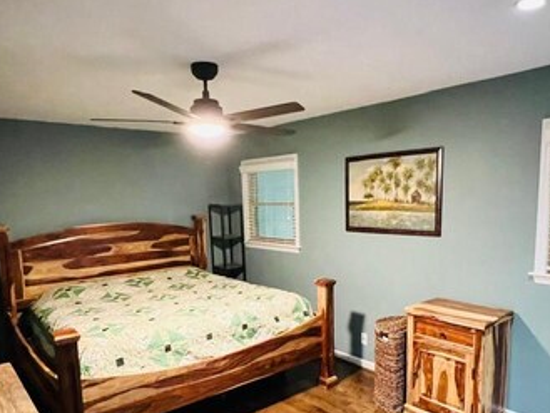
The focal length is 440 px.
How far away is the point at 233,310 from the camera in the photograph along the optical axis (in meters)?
3.15

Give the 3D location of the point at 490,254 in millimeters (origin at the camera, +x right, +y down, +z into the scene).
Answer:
(1521, 355, 2963)

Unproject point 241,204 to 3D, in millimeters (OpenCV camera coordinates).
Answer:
(-378, 20, 5252)

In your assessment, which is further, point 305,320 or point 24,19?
point 305,320

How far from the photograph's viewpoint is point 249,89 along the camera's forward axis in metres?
3.17

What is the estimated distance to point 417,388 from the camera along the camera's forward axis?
2.89m

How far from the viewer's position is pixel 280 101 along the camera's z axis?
353 centimetres

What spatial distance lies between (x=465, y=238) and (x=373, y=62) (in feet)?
4.66

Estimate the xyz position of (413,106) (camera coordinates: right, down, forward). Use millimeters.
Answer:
(1084, -746, 3433)

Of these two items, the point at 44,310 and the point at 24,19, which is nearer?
the point at 24,19

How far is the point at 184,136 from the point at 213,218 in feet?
3.26

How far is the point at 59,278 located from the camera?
13.7 feet

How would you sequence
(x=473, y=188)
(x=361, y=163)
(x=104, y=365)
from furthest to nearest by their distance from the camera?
(x=361, y=163), (x=473, y=188), (x=104, y=365)

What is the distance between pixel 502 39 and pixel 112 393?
2.83 meters

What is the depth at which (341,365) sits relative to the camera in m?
3.91

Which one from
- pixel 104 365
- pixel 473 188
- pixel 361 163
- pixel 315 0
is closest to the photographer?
pixel 315 0

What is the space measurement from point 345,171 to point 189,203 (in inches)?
79.2

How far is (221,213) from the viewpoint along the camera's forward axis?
207 inches

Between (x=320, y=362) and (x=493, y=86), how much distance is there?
2.45 m

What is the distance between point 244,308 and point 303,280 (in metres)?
1.41

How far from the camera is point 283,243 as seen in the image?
4741 millimetres

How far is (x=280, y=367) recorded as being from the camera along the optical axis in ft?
10.4

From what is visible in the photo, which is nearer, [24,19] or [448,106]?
[24,19]
